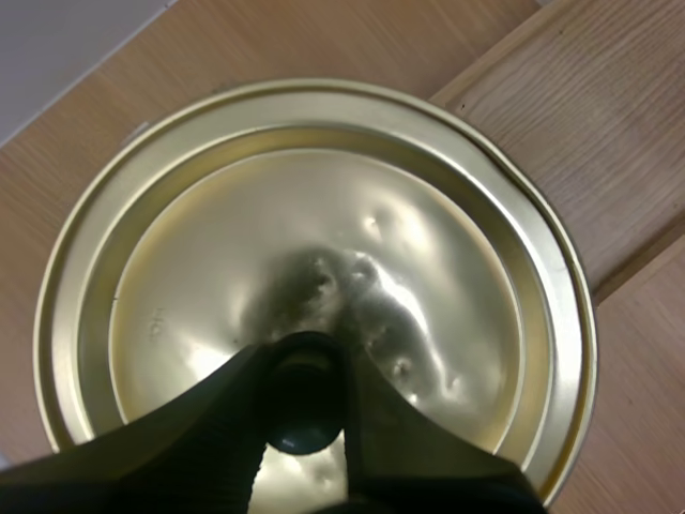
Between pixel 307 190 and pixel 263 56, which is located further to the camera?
pixel 263 56

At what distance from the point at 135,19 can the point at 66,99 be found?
64 mm

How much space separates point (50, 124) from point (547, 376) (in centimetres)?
30.1

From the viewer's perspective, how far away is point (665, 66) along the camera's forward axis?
0.829ft

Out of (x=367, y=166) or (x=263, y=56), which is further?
(x=263, y=56)

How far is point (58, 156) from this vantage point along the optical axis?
0.253m

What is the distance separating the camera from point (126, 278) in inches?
5.94

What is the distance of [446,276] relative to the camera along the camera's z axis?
14.9 cm

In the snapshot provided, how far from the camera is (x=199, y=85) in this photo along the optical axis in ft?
0.837

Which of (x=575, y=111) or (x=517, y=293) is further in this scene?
(x=575, y=111)

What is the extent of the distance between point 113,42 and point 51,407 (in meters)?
0.214

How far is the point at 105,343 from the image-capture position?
150 mm

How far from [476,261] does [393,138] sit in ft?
0.172

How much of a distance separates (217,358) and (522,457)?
0.370 feet

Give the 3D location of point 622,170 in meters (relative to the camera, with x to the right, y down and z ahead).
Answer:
(0.167, -0.052, 0.253)

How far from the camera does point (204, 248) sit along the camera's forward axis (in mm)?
149

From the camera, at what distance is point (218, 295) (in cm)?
14.9

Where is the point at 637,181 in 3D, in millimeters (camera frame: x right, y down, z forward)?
(176, -46, 253)

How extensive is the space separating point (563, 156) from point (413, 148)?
0.509 feet

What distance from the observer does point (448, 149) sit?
0.143 meters

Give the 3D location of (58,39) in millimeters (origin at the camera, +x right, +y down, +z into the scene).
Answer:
(-157, -117, 222)
